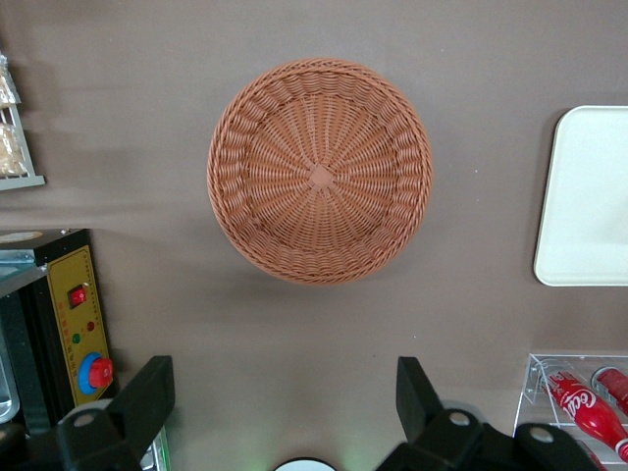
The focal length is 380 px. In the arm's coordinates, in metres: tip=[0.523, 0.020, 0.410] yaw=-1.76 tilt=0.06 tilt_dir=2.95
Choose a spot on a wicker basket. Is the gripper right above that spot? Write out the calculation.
Wicker basket: pixel (321, 172)
Spot straight below the gripper: (306, 215)
Gap right in the image: about 0.022 m
Gap up in the image: about 0.062 m
Image right, in the arm's axes = (cos(yaw), sin(yaw)) = (cos(-1.76), sin(-1.76)) = (-0.188, -0.982)
Image up, in the arm's axes = (-sin(yaw), cos(yaw)) = (0.982, -0.188)
Move = gap right * image right + gap up * image up = 0.022 * (-0.188, -0.982) + 0.062 * (0.982, -0.188) = (0.057, -0.033) m
Goal = tip + move = (0.523, 0.020) + (0.057, -0.033) = (0.580, -0.013) m
Length of the move = sqrt(0.057^2 + (-0.033)^2) = 0.066 m
Lined up (within 0.02 m)? 0.066 >= 0.02, so no
